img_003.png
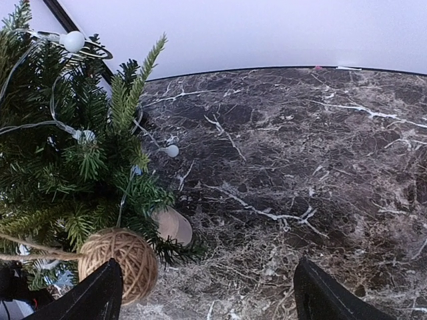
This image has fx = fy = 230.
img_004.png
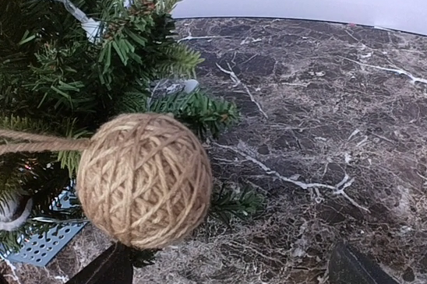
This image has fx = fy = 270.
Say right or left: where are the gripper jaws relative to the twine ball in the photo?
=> right
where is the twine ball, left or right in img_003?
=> left
